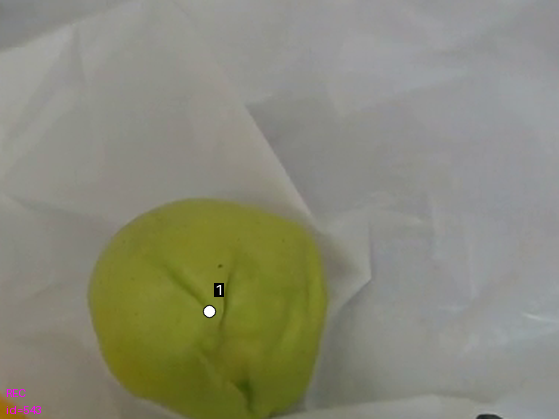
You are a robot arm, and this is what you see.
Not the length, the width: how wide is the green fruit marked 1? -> 6.9 cm
